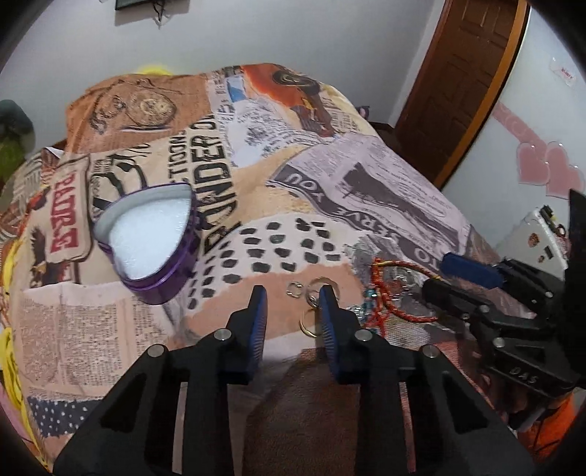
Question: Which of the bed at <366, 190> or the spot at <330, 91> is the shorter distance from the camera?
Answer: the bed at <366, 190>

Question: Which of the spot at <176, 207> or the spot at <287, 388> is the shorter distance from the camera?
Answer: the spot at <287, 388>

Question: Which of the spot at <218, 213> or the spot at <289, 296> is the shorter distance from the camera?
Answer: the spot at <289, 296>

